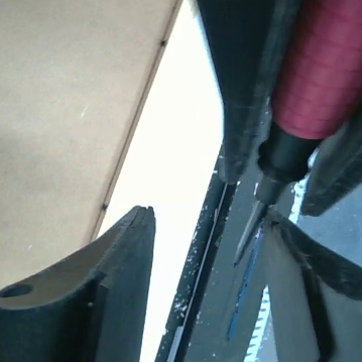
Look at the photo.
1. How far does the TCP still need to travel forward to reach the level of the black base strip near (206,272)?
~9 centimeters
